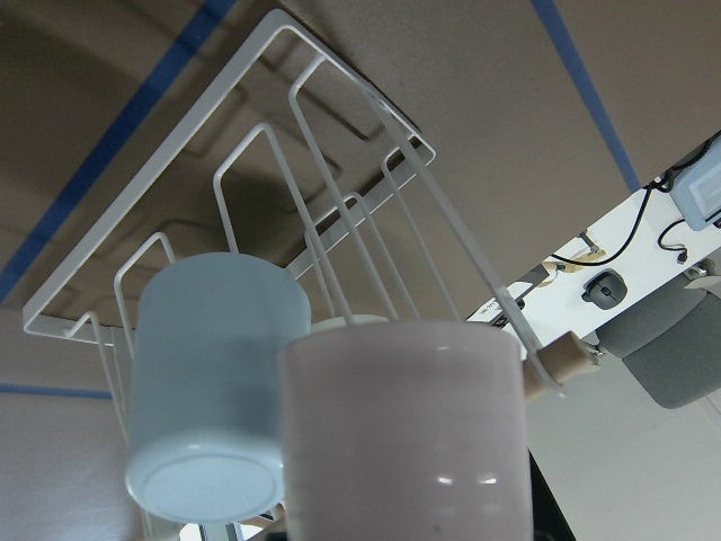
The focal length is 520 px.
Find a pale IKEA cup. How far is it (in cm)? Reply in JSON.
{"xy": [403, 414], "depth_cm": 10.9}
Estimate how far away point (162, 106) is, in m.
0.237
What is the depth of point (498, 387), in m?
0.119
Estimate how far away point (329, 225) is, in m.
0.342
